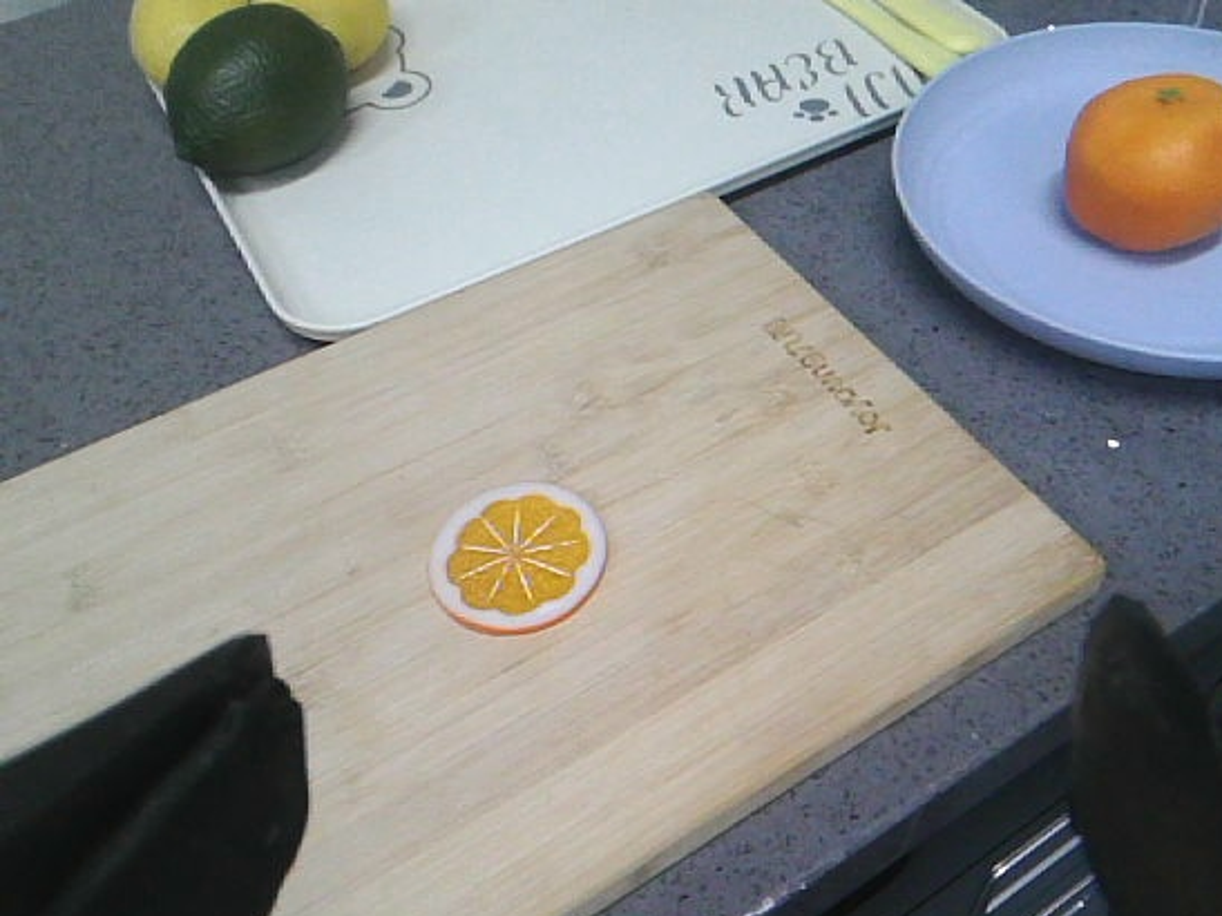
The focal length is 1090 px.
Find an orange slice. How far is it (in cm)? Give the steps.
Position in the image: (519, 557)
Endpoints: (430, 558), (604, 558)
Size in pixels = 604 - 430 = 174 px
Actual size ≈ 5.6 cm
Depth = focal length × actual size / size in pixels = 1090 × 5.6 / 174 = 35.1 cm
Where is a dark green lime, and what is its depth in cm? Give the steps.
Position in the image: (255, 90)
Endpoints: (168, 110), (344, 66)
Size in pixels = √((344 - 168)² + (110 - 66)²) = 181 px
Actual size ≈ 7.8 cm
Depth = focal length × actual size / size in pixels = 1090 × 7.8 / 181 = 47.0 cm
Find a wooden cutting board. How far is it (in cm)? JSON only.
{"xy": [827, 552], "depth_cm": 35.7}
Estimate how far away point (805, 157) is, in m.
0.504
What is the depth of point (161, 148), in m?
0.541
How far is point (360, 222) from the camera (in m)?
0.495
